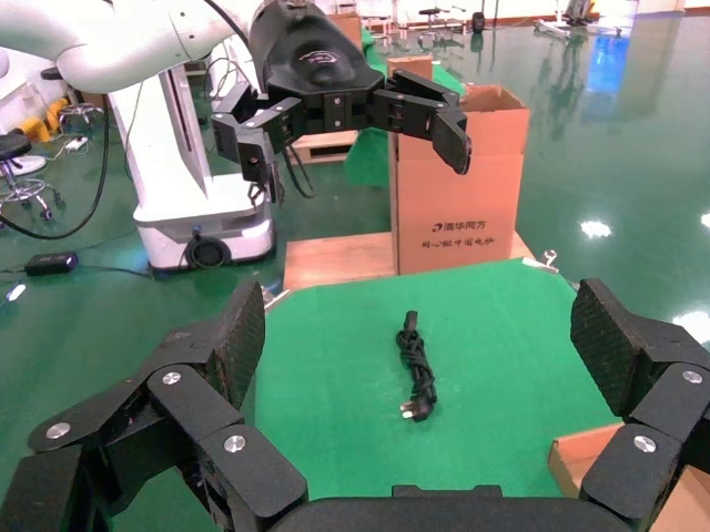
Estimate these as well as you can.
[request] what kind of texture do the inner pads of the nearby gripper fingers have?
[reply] they have a bumpy, grid-like texture.
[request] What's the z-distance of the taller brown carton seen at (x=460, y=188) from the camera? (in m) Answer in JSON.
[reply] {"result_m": 1.43}
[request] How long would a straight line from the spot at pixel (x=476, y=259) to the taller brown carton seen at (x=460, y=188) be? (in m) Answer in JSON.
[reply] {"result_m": 0.27}
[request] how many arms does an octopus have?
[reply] an octopus has eight arms.
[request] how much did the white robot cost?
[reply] i can't tell its price from a photo.
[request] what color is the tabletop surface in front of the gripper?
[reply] it's covered in bright green.
